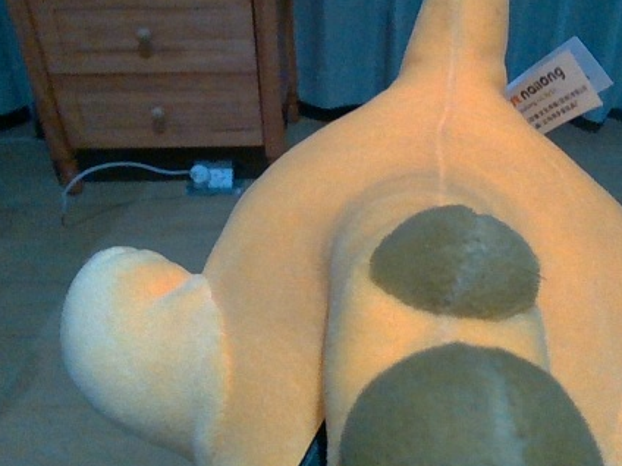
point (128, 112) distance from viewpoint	1167 mm.
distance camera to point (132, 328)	136 mm.
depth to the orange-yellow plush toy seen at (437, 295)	67 mm.
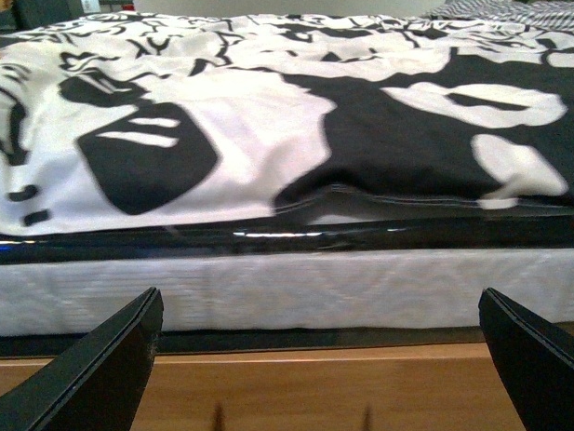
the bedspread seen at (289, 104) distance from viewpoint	244 mm.
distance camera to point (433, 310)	213 mm.
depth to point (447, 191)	199 mm.
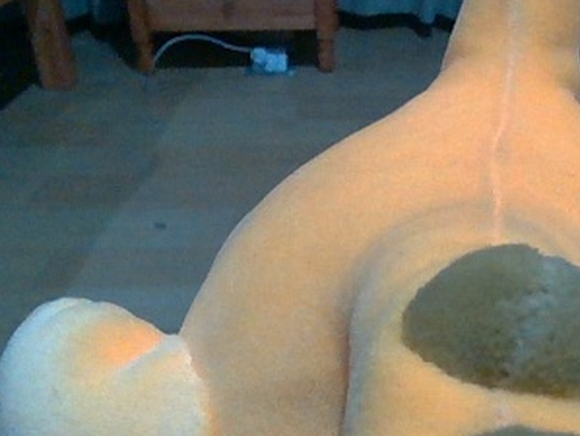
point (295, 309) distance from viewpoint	119 mm.
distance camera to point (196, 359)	134 mm.
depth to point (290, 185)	148 mm.
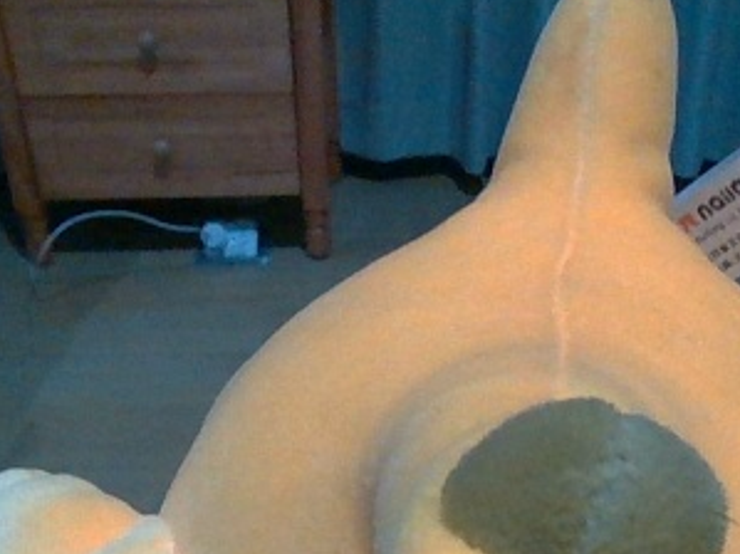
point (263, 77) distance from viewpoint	1413 mm.
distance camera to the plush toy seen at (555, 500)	67 mm.
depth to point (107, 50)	1401 mm.
